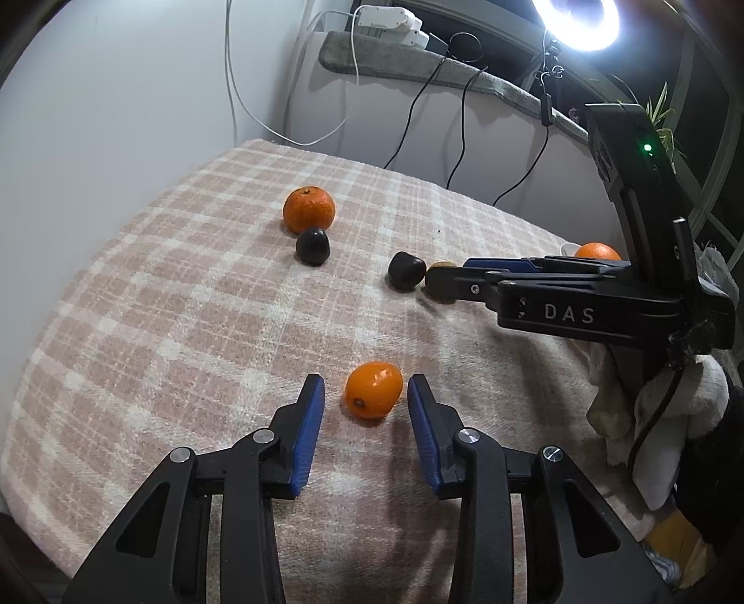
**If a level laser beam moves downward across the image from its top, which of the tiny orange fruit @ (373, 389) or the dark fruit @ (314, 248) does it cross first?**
the dark fruit

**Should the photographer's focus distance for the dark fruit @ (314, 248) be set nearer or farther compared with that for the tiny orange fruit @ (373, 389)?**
farther

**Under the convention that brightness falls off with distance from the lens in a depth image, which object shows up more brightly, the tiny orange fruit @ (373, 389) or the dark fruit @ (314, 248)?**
the tiny orange fruit

